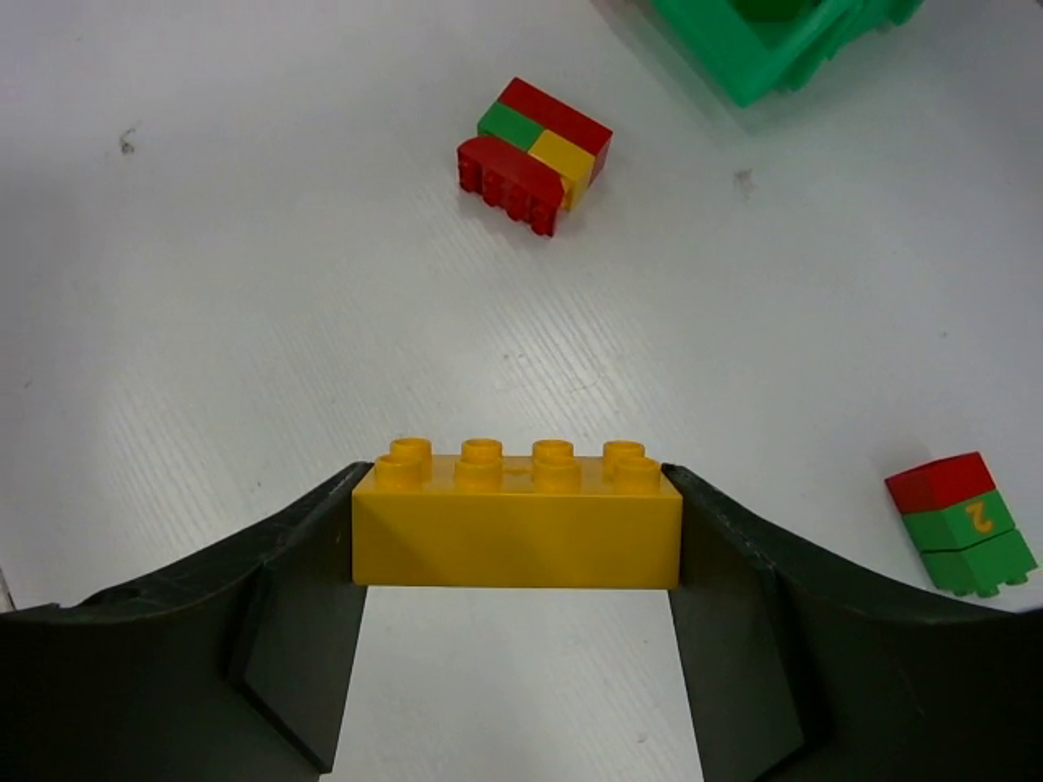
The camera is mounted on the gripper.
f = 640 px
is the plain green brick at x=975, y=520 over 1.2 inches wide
no

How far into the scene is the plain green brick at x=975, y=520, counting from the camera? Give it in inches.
Maybe 11.6 inches.

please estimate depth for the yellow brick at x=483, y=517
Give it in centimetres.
Depth: 12.3 centimetres.

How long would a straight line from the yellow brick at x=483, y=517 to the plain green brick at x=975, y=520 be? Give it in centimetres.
Somewhere around 28.2 centimetres.

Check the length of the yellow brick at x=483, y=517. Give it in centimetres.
Around 6.3 centimetres long.

